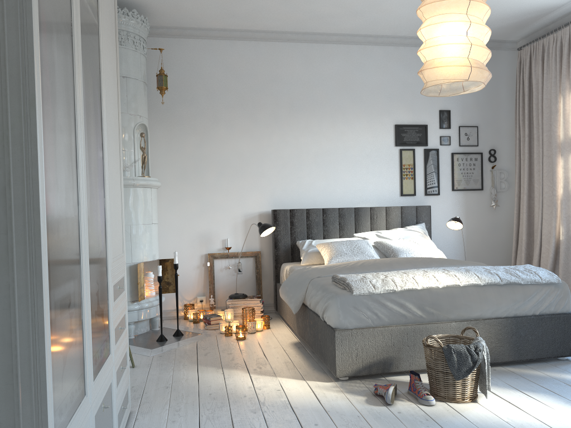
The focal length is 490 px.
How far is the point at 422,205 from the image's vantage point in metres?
5.33

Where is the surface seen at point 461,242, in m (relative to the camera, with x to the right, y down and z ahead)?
(1.94, 0.22, 5.43)

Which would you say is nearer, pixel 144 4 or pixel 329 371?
pixel 329 371

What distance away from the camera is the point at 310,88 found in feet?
16.7

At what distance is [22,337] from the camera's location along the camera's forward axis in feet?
3.77

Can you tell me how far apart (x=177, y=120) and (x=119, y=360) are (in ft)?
10.1

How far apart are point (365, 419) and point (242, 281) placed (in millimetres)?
2743

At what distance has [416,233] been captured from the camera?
4.93 meters

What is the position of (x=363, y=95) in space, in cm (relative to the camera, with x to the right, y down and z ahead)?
(82, -134, 519)

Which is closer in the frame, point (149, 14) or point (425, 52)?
point (425, 52)

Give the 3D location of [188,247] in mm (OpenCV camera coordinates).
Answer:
(-962, 244, 4888)

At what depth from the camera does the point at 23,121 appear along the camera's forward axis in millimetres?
1141

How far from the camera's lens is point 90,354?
164cm

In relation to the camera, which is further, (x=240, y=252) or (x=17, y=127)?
(x=240, y=252)

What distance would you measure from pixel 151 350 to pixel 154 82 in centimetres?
258

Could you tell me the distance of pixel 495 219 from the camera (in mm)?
5501

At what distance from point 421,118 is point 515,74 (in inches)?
48.9

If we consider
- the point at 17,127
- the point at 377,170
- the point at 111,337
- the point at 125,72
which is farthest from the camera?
the point at 377,170

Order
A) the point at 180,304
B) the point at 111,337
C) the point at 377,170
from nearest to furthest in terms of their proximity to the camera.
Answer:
the point at 111,337
the point at 180,304
the point at 377,170

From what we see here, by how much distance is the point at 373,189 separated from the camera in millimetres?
5233

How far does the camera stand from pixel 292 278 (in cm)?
396

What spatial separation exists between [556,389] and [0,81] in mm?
2943

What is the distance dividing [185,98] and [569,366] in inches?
154
